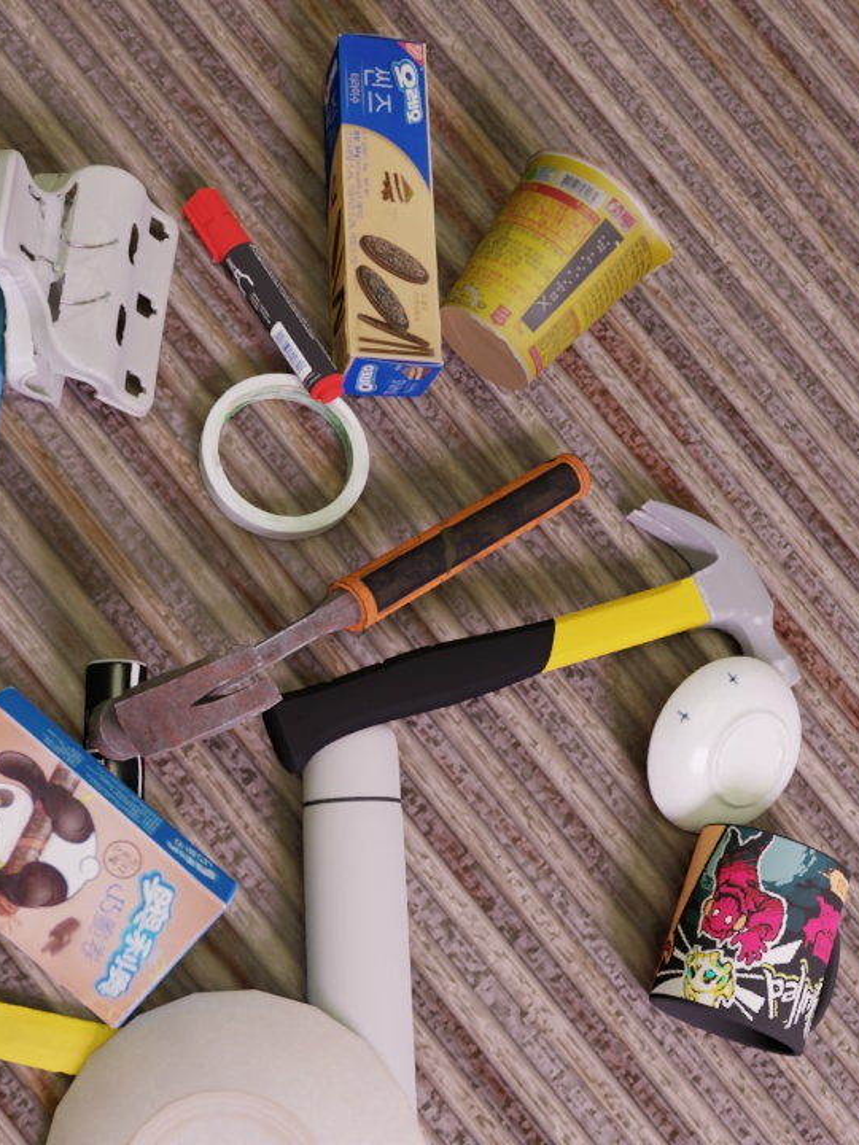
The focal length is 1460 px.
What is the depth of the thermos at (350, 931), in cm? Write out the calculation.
Opposite edges: (387, 724), (402, 1091)
Actual size across the view ≈ 18.7 cm
Size in the image = sqrt((402 - 387)^2 + (1091 - 724)^2) = 367 px
Depth = focal length * actual size / size in the image = 1460 * 18.7 / 367 = 74.4 cm
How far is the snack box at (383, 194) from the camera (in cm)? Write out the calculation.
Opposite edges: (369, 34), (390, 398)
Actual size across the view ≈ 21.2 cm
Size in the image = sqrt((390 - 369)^2 + (398 - 34)^2) = 365 px
Depth = focal length * actual size / size in the image = 1460 * 21.2 / 365 = 84.8 cm
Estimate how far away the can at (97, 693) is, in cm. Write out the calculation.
Opposite edges: (135, 659), (131, 791)
Actual size across the view ≈ 6.8 cm
Size in the image = sqrt((135 - 131)^2 + (791 - 659)^2) = 132 px
Depth = focal length * actual size / size in the image = 1460 * 6.8 / 132 = 75.2 cm
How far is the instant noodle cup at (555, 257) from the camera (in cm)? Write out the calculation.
Opposite edges: (447, 345), (627, 188)
Actual size across the view ≈ 13.8 cm
Size in the image = sqrt((627 - 447)^2 + (345 - 188)^2) = 239 px
Depth = focal length * actual size / size in the image = 1460 * 13.8 / 239 = 84.3 cm
